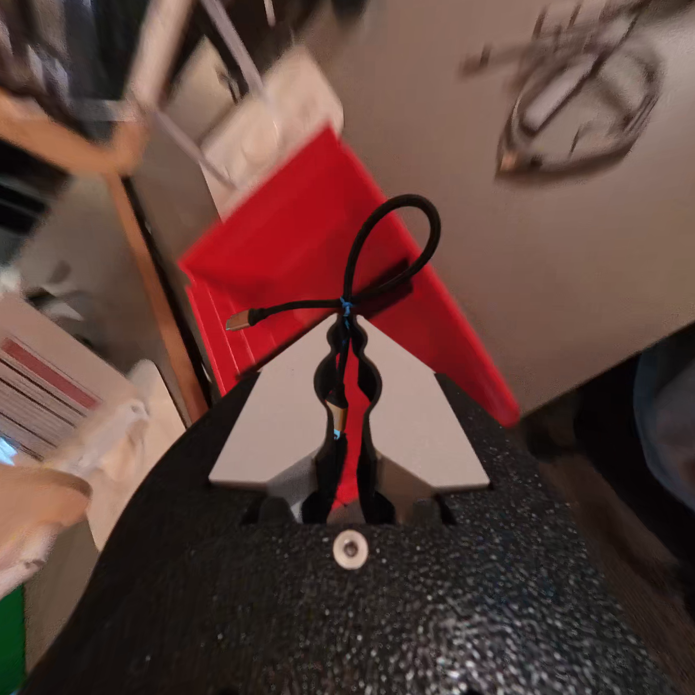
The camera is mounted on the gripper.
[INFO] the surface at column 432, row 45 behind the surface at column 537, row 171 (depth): 5.9 cm
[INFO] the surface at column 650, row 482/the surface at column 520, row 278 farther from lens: the surface at column 650, row 482
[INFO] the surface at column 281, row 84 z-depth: 42.1 cm
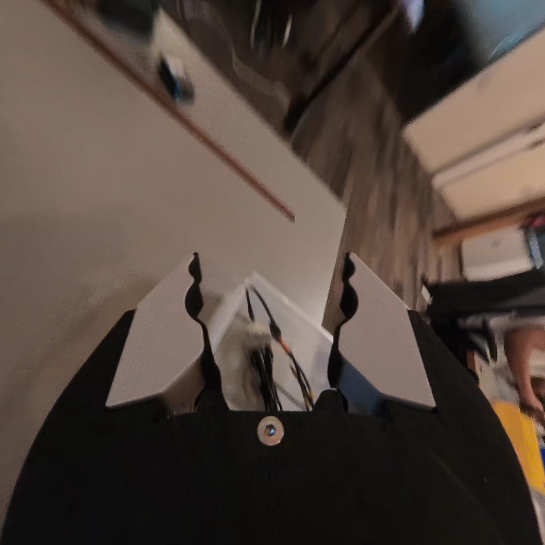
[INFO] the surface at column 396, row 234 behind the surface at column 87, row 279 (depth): 221.6 cm
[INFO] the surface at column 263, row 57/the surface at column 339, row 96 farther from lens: the surface at column 339, row 96
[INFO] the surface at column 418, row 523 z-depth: 3.8 cm
